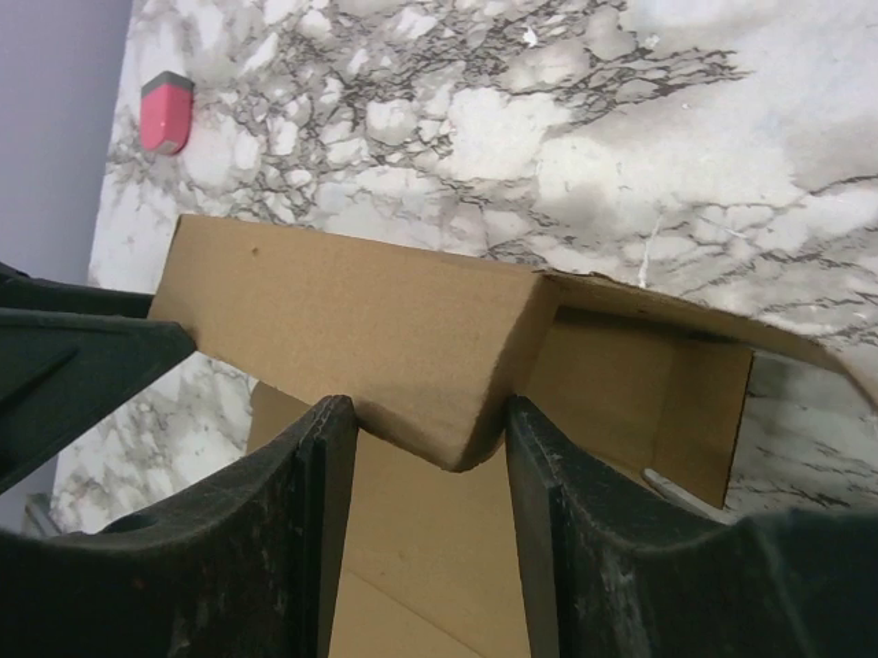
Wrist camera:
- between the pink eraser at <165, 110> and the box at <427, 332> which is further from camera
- The pink eraser.
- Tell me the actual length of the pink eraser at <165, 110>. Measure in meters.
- 0.058 m.
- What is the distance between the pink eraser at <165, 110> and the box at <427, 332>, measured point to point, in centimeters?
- 38.2 cm.
